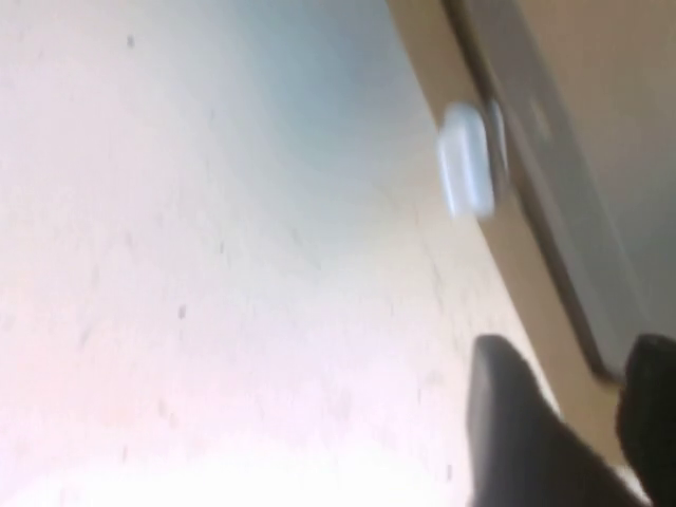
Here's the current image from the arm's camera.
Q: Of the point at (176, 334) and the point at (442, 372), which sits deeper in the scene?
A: the point at (442, 372)
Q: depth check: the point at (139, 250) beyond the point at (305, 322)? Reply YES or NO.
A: NO
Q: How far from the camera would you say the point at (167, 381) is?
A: about 11.4in
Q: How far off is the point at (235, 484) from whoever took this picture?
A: about 12.0in
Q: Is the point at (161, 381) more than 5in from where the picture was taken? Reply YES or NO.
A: YES
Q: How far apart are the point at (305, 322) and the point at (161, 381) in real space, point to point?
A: about 3.2in
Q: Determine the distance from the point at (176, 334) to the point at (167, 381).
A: about 0.9in
